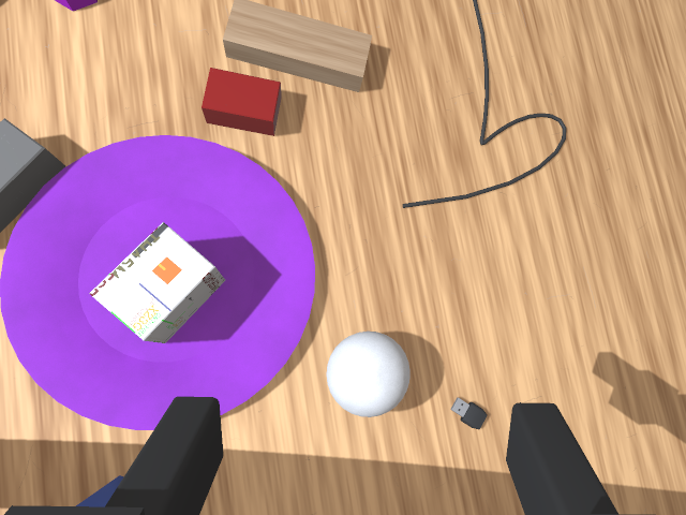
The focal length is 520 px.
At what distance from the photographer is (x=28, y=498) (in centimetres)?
40.5

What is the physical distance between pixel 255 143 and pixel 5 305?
23.4 cm

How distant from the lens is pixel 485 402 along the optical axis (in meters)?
0.453

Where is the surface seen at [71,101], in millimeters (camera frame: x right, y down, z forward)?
(-233, -134, 466)

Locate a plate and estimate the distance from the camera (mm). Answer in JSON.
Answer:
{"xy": [106, 230], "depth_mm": 444}

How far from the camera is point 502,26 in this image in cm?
52.8

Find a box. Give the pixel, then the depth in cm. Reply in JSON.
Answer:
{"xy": [159, 285], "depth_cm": 37.4}

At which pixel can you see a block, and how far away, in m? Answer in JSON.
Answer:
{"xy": [241, 101], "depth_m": 0.449}

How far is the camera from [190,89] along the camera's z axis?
0.479 metres

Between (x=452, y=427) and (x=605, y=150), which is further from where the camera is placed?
(x=605, y=150)

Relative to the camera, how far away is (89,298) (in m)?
0.433

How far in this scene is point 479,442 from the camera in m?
0.446

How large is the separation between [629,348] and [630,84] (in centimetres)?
27.8

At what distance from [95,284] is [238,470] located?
0.618 ft

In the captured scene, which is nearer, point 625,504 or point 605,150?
point 625,504

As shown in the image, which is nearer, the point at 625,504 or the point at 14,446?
the point at 14,446

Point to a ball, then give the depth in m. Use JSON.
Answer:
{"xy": [368, 373], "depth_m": 0.382}

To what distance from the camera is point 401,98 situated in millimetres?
500

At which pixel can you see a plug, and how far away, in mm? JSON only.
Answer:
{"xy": [470, 413], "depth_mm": 442}

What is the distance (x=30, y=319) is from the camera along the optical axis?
417 mm

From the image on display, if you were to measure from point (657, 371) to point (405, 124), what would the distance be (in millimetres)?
336

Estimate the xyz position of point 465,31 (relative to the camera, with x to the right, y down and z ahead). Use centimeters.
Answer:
(12.5, -23.0, 52.2)
